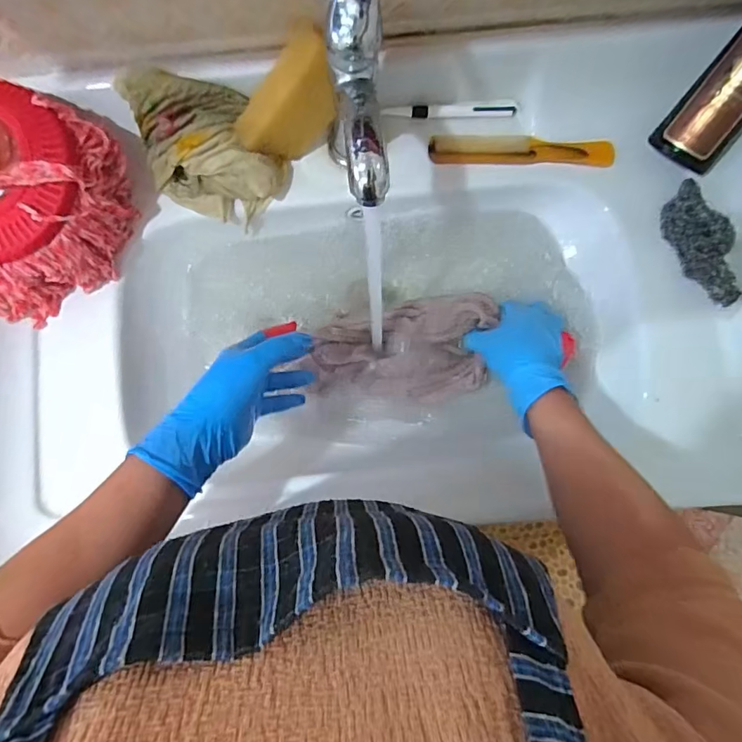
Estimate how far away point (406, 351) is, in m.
0.548
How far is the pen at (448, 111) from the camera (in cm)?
54.0
